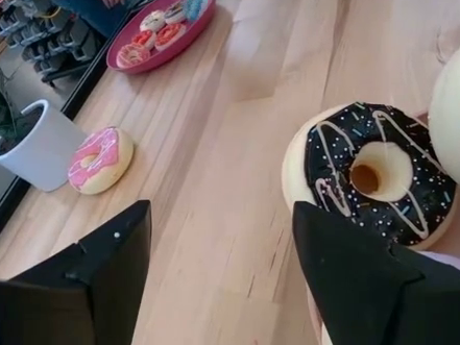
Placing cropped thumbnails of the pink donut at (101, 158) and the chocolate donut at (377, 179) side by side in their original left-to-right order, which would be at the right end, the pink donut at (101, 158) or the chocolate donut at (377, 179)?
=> The chocolate donut
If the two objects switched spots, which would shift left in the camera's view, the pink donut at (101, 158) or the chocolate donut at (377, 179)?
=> The chocolate donut
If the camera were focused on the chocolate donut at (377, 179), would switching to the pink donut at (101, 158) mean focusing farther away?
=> Yes
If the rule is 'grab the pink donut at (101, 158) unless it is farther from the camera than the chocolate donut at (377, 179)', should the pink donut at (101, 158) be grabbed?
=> No
